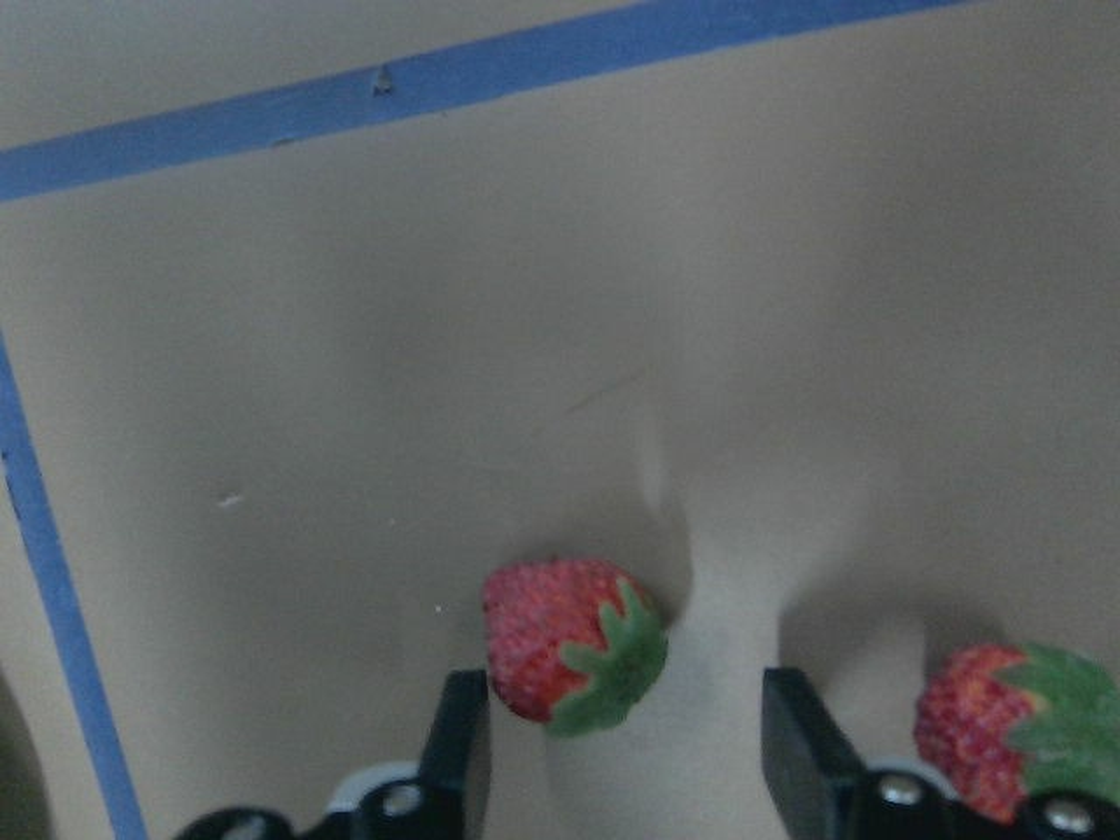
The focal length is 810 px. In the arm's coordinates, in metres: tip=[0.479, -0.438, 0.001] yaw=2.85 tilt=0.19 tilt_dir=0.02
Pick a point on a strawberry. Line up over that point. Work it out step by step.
Strawberry: at (578, 646)
Going straight down, the gripper lands at: (627, 702)
Offset right in the image: about -0.005 m
Offset up in the image: about 0.025 m
Image right, in the arm's axes = (cos(yaw), sin(yaw)) = (cos(2.85), sin(2.85)) = (-0.958, 0.287)
Image up, in the arm's axes = (-sin(yaw), cos(yaw)) = (-0.287, -0.958)
Move = offset right * image right + offset up * image up = -0.005 * (-0.958, 0.287) + 0.025 * (-0.287, -0.958) = (-0.002, -0.025) m
Goal = tip + move = (0.479, -0.438) + (-0.002, -0.025) = (0.477, -0.463) m
Length of the move = sqrt((-0.002)^2 + (-0.025)^2) = 0.025 m
Lined up before the move (within 0.02 m)? 0.025 >= 0.02, so no
